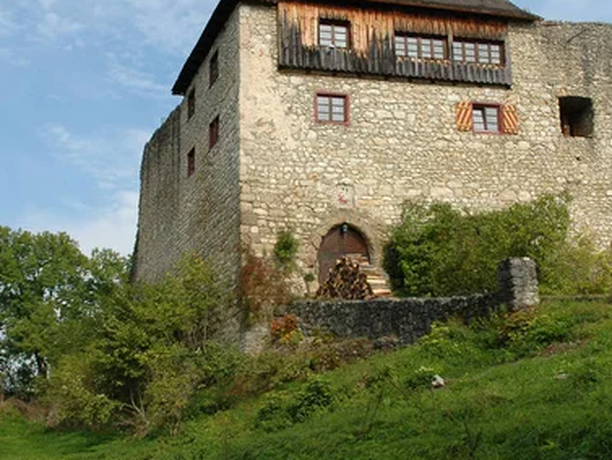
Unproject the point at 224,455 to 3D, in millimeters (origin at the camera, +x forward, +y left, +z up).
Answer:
(11217, 1010, -2796)

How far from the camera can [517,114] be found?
2313cm

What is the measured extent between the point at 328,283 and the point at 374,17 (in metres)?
6.86

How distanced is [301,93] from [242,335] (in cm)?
602

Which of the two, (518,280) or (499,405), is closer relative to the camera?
(499,405)

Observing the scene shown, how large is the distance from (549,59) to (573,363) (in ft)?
47.1

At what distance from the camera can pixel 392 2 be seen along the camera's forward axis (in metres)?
21.9

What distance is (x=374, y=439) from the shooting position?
9.77m

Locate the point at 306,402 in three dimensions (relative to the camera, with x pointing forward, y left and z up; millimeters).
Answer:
(12891, 6, -2440)

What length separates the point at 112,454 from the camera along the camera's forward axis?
51.1 ft

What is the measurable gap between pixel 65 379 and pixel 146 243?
12.5 meters

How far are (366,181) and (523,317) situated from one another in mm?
8264

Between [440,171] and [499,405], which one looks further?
[440,171]

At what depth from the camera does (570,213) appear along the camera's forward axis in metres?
23.1

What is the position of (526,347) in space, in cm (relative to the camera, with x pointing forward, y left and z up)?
(1295, -309, -164)

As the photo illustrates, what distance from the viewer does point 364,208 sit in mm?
21220

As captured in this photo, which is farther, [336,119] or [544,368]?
[336,119]

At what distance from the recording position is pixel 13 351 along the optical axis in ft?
117

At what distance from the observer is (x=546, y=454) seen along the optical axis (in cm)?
767

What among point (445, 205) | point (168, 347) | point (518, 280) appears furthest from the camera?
point (445, 205)

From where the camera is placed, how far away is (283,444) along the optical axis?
1064 cm

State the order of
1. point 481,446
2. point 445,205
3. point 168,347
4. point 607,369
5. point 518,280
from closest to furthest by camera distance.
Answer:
1. point 481,446
2. point 607,369
3. point 518,280
4. point 168,347
5. point 445,205

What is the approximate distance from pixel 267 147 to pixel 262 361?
596cm
